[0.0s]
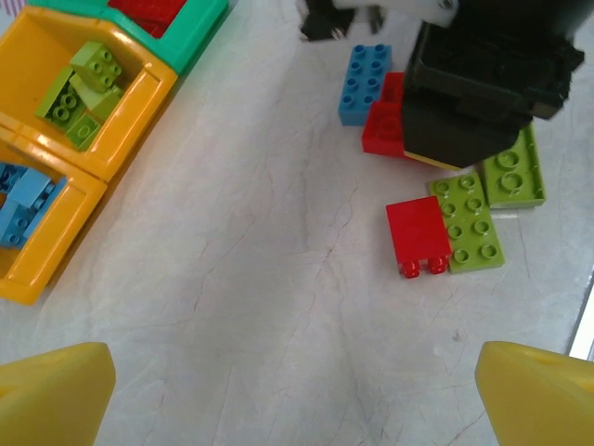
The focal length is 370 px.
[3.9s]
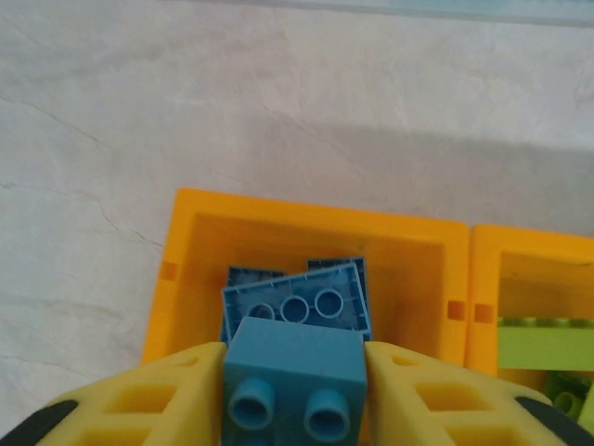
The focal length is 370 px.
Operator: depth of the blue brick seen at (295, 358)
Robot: 7.9 cm
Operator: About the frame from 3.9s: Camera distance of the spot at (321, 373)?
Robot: 7.5 cm
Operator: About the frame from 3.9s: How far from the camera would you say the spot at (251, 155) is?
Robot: 23.7 cm
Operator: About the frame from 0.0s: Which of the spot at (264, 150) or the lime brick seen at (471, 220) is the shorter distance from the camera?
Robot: The lime brick seen at (471, 220)
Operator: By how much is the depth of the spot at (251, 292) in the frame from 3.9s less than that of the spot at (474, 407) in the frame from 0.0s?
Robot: 4.0 cm
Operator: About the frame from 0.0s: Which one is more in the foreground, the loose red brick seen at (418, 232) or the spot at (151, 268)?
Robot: The loose red brick seen at (418, 232)
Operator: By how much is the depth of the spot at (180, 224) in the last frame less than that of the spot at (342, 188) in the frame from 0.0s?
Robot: 13.2 cm
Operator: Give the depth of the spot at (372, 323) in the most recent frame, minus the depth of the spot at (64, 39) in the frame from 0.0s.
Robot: -16.8 cm
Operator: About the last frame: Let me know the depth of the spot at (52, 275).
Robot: 22.6 cm
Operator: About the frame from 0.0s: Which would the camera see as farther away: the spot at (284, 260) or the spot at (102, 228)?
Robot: The spot at (102, 228)
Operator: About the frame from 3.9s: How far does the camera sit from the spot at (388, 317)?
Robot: 20.5 cm
